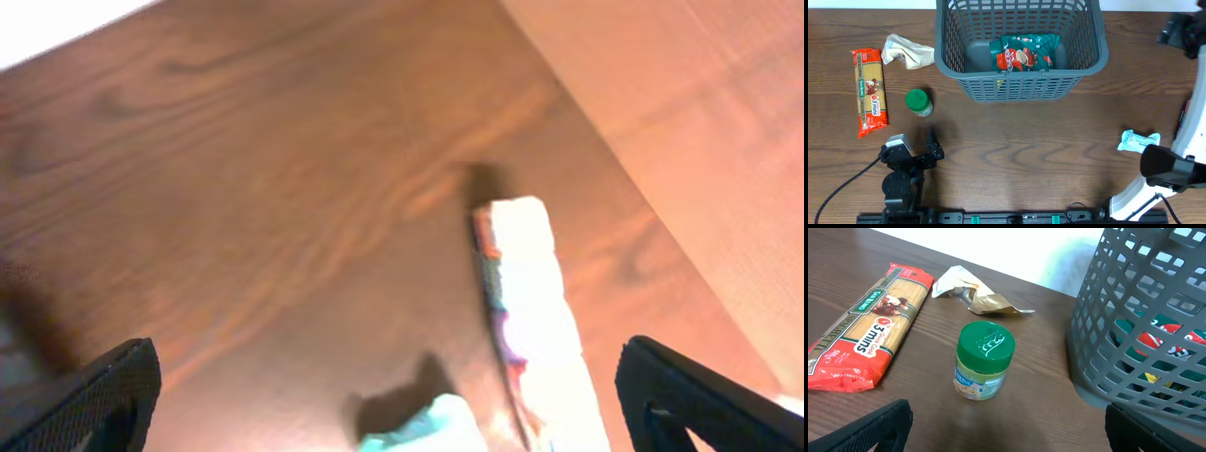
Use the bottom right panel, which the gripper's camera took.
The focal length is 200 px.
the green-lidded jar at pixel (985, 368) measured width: 0.059 metres
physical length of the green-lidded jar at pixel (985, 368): 0.101 metres
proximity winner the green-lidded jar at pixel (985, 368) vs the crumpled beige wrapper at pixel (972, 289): The green-lidded jar
